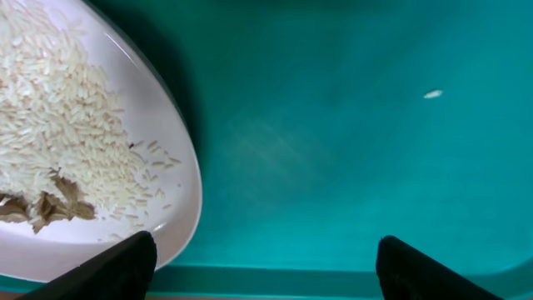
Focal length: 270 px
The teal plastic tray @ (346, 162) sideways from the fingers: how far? 4 cm to the right.
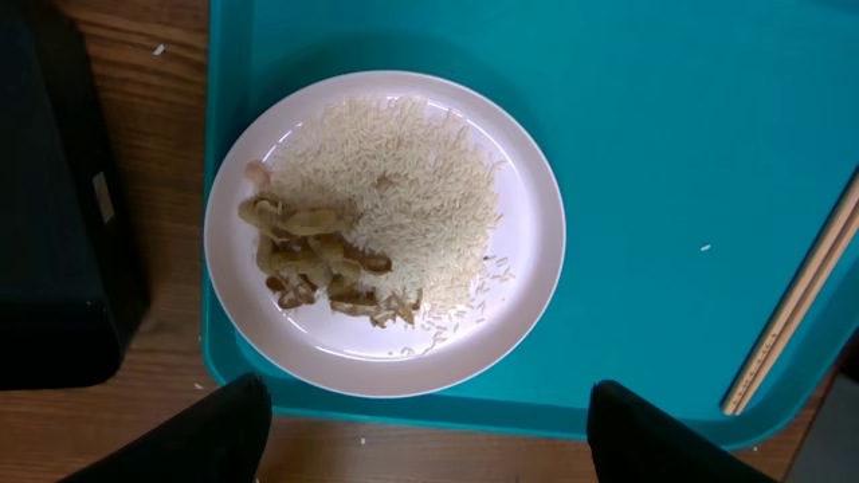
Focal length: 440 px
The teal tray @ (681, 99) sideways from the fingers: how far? 13 cm to the right.
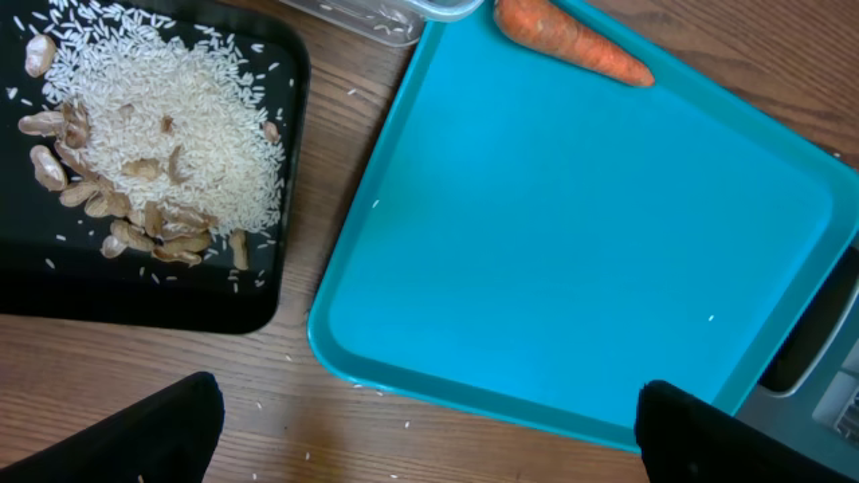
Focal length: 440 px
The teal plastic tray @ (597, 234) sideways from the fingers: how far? 13 cm to the right.
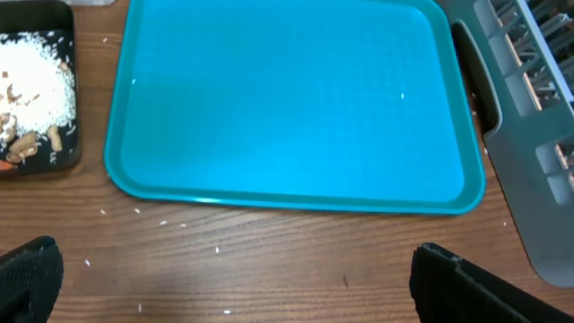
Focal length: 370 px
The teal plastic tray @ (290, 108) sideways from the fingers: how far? 6 cm to the right.
